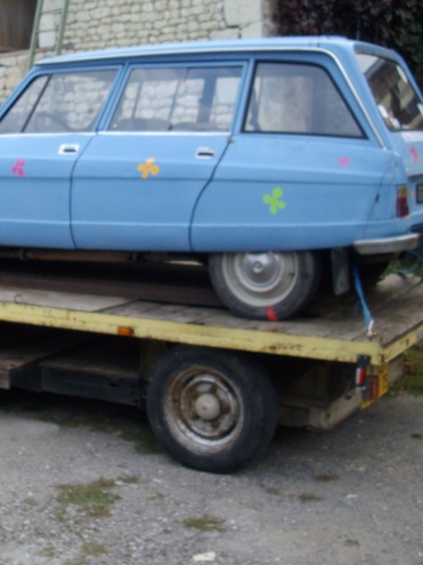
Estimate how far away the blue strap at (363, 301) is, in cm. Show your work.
Edge pixels: (354, 266), (372, 336)
True size ≈ 36.9 cm
Size in the image = √((372 - 354)² + (336 - 266)²) = 72 px
Focal length ≈ 940 px
Distance = focal length × true size / size in the image = 940 × 36.9 / 72 = 481.8 cm
